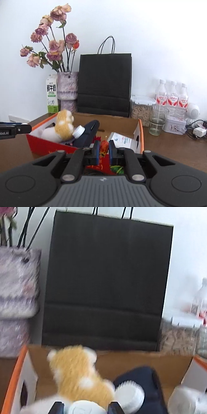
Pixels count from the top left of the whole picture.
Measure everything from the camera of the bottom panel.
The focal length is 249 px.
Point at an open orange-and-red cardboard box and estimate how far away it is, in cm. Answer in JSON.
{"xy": [14, 387], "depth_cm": 29.4}
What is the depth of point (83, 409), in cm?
13.5
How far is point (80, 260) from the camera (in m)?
0.486
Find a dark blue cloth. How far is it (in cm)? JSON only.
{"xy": [150, 387], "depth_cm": 31.8}
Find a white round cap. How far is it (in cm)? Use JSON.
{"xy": [130, 395], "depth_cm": 30.2}
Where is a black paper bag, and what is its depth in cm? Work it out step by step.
Pixel: (105, 280)
Opposite edges: (45, 277), (165, 292)
Size in pixels = sqrt((165 - 45)**2 + (292 - 277)**2) = 121 px
Physical size ~ 25.4 cm
Depth = focal length * physical size / size in pixels = 249 * 25.4 / 121 = 52.3 cm
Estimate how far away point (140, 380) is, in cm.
33.3
